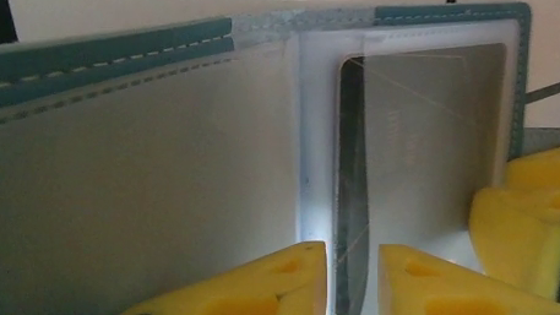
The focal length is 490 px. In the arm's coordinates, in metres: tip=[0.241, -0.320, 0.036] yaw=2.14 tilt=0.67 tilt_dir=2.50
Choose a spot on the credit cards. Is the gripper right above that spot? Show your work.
Credit cards: pixel (428, 142)
Spot straight below the gripper: (304, 227)
Offset right in the picture ~ 0.037 m
Offset up in the picture ~ 0.012 m
Picture right, in the arm's axes = (cos(yaw), sin(yaw)) = (cos(2.14), sin(2.14)) = (-0.539, 0.842)
Picture up, in the arm's axes = (-sin(yaw), cos(yaw)) = (-0.842, -0.539)
Move = offset right * picture right + offset up * picture up = 0.037 * (-0.539, 0.842) + 0.012 * (-0.842, -0.539) = (-0.030, 0.025) m
Goal = tip + move = (0.241, -0.320) + (-0.030, 0.025) = (0.211, -0.295) m
Distance to move = sqrt((-0.030)**2 + 0.025**2) = 0.039 m
Lined up (within 0.02 m)? 0.039 >= 0.02, so no
